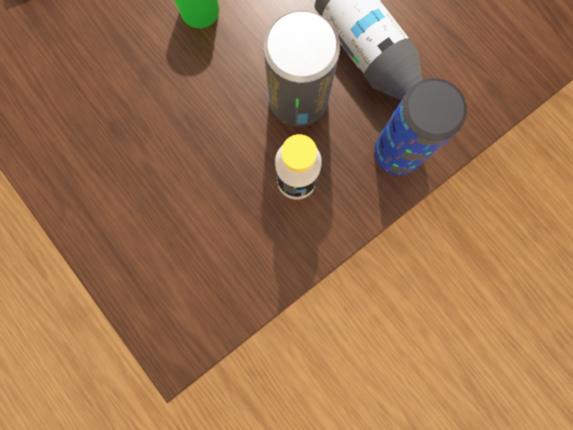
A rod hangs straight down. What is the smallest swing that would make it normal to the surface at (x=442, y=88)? about 1 degree
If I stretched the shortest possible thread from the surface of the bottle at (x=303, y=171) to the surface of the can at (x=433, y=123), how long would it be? about 0.067m
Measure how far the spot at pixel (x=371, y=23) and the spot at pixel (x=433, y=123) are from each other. about 0.155m
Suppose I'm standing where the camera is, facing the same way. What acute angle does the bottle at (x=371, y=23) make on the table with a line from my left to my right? about 56 degrees
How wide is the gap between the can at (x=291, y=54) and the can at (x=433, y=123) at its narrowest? about 0.065m
